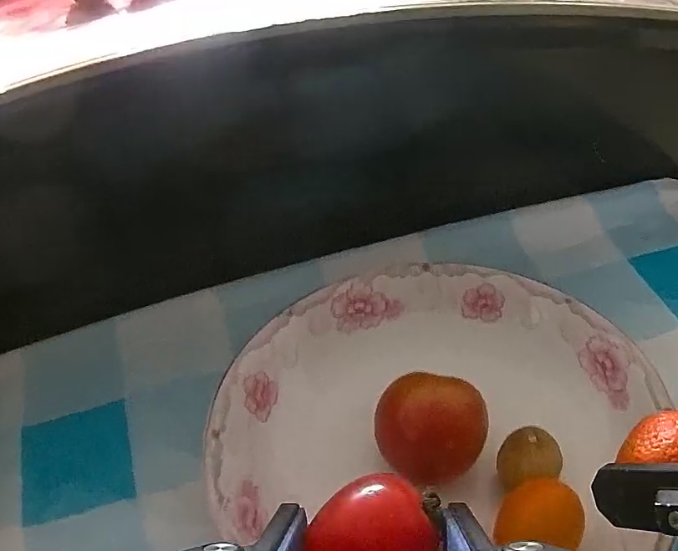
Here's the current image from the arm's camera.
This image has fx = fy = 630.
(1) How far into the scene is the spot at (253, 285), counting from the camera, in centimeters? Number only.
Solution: 31.9
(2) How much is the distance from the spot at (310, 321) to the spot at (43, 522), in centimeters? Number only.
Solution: 14.5
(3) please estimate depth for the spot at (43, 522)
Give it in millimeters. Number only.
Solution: 227
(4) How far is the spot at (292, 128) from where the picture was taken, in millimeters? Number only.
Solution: 274
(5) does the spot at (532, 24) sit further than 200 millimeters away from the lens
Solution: yes
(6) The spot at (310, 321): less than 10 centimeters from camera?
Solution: no
